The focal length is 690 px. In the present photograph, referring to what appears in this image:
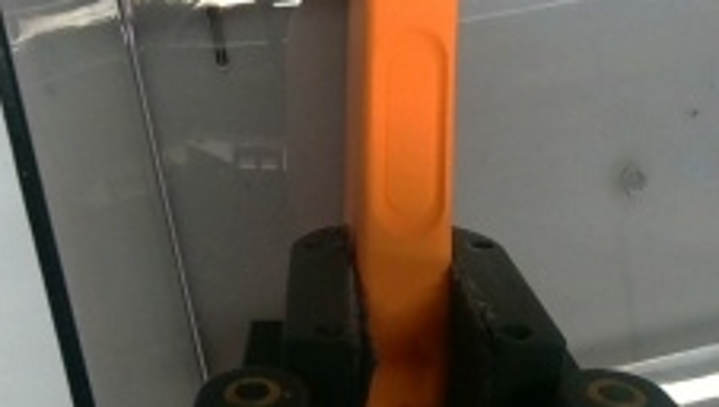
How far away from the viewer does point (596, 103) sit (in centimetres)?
17.6

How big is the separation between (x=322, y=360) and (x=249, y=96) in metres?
0.097

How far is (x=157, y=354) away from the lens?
0.158 metres

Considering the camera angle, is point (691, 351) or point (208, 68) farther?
point (691, 351)

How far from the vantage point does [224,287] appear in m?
0.161

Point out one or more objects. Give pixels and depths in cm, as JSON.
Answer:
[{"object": "orange plate", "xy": [399, 100], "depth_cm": 8.9}]

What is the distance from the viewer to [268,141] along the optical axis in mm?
162

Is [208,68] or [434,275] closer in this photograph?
[434,275]

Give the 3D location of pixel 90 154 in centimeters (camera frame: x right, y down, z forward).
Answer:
(-6.1, -1.1, 15.4)

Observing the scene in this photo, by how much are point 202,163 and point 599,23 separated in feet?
0.338

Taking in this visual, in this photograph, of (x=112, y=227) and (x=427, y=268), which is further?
(x=112, y=227)

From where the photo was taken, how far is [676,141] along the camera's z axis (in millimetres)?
180

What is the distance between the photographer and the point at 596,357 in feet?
0.582

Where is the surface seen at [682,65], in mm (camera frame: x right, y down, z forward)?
(81, -35, 180)

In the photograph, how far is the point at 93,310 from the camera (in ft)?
0.510

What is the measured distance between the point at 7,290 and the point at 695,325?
171 mm

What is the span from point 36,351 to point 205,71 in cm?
7.5

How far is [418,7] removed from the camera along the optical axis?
88mm
